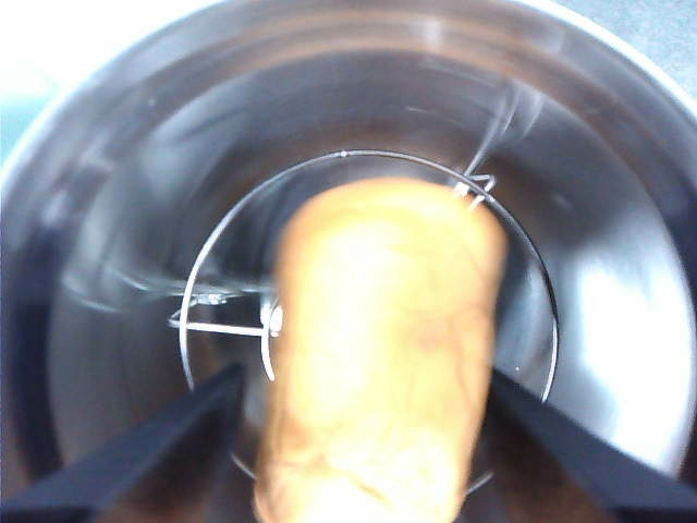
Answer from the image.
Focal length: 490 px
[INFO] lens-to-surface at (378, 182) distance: 10 cm.
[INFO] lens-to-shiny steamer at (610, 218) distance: 13 cm.
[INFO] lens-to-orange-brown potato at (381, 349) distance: 9 cm.
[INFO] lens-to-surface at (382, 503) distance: 9 cm.
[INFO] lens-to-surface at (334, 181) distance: 14 cm.
